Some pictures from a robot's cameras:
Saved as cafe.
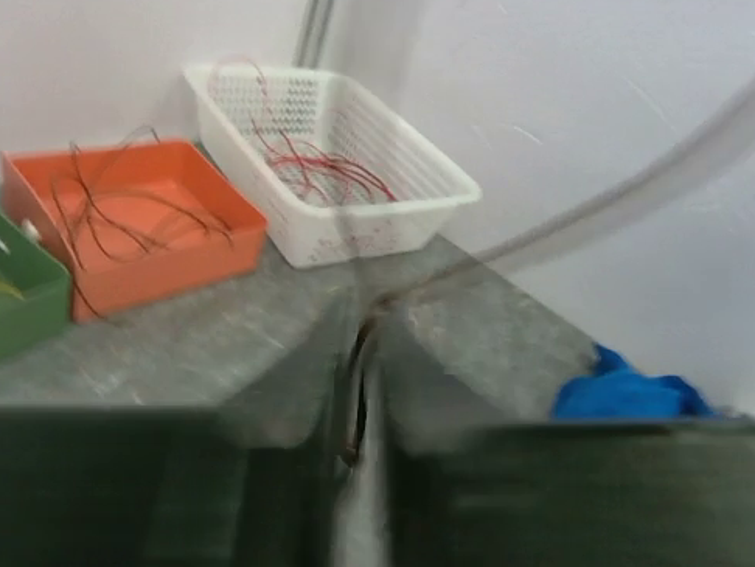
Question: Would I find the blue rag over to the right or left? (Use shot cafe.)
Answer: Right

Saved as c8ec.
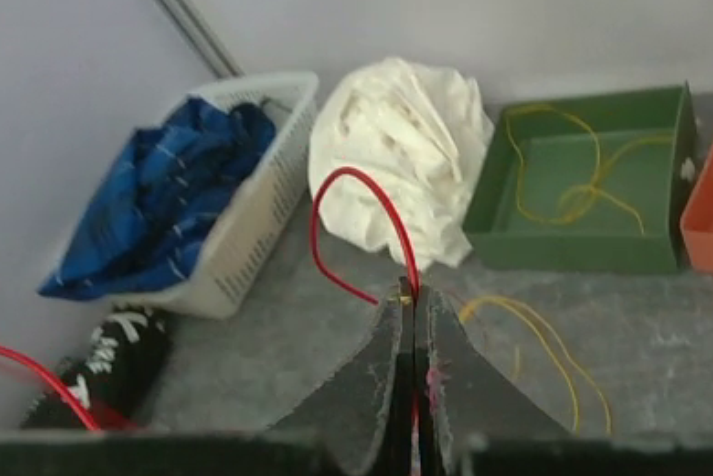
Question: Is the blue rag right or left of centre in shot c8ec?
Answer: Left

